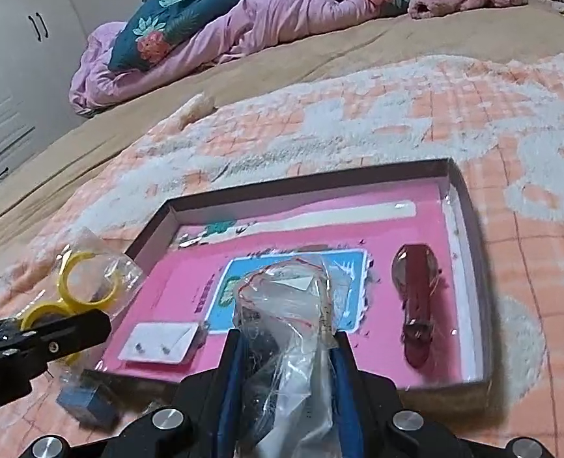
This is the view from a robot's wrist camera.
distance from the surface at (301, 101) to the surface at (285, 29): 84.0 cm
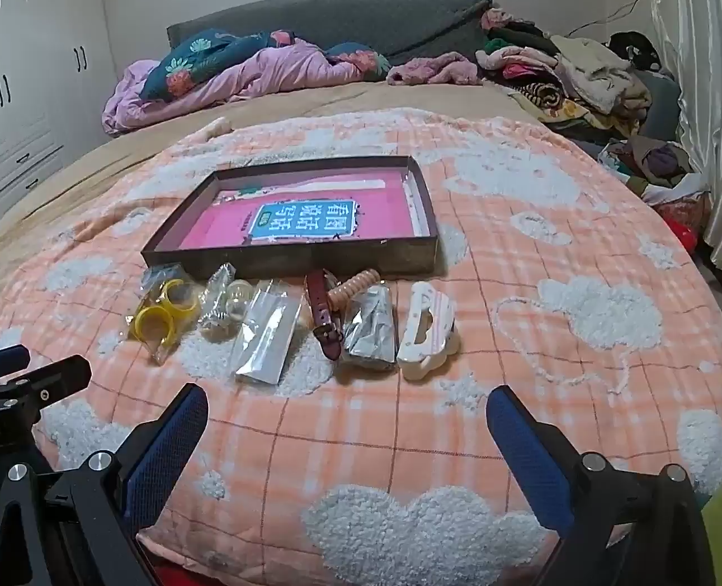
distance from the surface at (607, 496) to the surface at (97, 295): 45.3 cm
